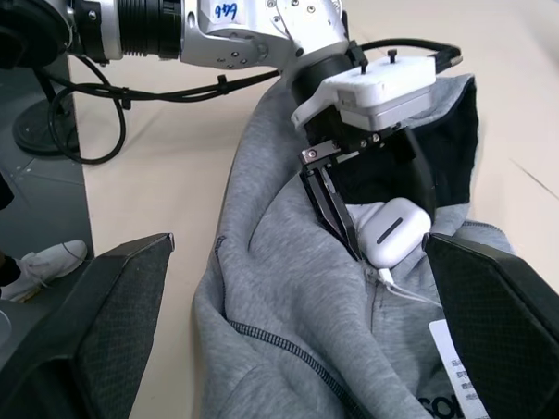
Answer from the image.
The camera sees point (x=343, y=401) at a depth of 16.8 centimetres.
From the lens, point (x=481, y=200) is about 31.1 centimetres away.
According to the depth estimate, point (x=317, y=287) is 20.4 centimetres from the camera.
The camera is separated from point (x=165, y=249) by 9.9 centimetres.
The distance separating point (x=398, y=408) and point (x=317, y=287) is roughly 7.3 centimetres.
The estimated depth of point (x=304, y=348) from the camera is 18.8 centimetres.
